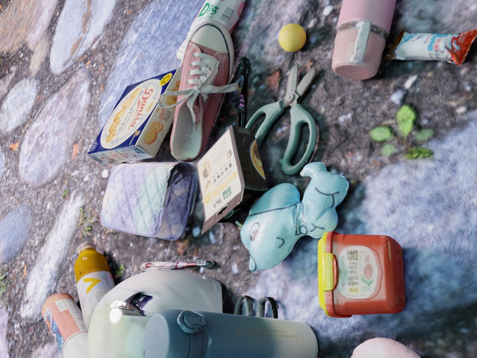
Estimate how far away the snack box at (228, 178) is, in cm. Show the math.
Opposite edges: (249, 130), (202, 233)
Actual size across the view ≈ 16.7 cm
Apparent size = sqrt((249 - 202)^2 + (233 - 130)^2) = 113 px
Focal length ≈ 460 px
Distance = focal length * actual size / apparent size = 460 * 16.7 / 113 = 68.0 cm
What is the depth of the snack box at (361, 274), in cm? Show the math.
Opposite edges: (317, 274), (404, 274)
Actual size across the view ≈ 9.3 cm
Apparent size = 404 - 317 = 87 px
Distance = focal length * actual size / apparent size = 460 * 9.3 / 87 = 49.2 cm
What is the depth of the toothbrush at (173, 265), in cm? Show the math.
Opposite edges: (140, 266), (215, 263)
Actual size across the view ≈ 12.7 cm
Apparent size = sqrt((215 - 140)^2 + (266 - 263)^2) = 75 px
Distance = focal length * actual size / apparent size = 460 * 12.7 / 75 = 77.9 cm
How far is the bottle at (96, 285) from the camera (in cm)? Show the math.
Opposite edges: (91, 242), (87, 329)
Actual size across the view ≈ 16.5 cm
Apparent size = sqrt((91 - 87)^2 + (329 - 242)^2) = 87 px
Distance = focal length * actual size / apparent size = 460 * 16.5 / 87 = 87.2 cm
